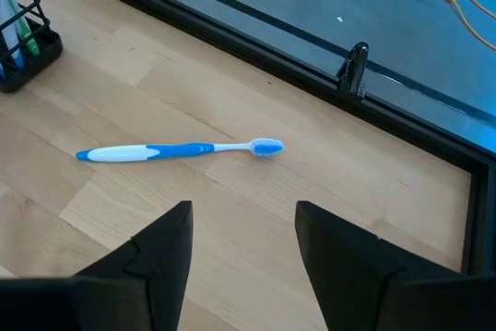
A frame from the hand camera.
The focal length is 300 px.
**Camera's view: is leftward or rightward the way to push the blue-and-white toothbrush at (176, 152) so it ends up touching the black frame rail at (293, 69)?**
Rightward.

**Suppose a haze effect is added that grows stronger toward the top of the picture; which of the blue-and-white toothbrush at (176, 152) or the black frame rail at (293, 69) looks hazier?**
The black frame rail.

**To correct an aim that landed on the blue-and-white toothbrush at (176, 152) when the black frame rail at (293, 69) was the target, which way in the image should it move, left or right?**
Right.

